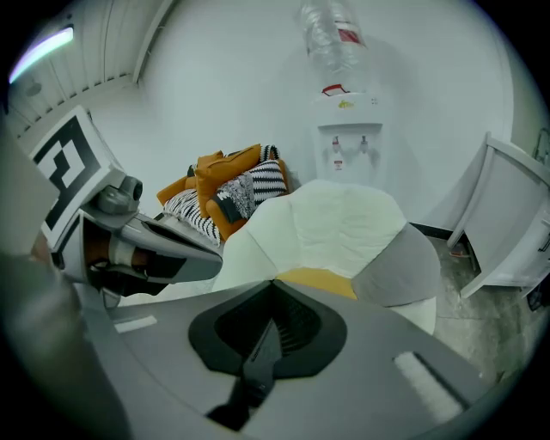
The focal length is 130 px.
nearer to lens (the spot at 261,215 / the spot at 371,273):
The spot at 371,273
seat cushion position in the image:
319,280
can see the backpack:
No
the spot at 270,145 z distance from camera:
967 millimetres
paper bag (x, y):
Not in this picture
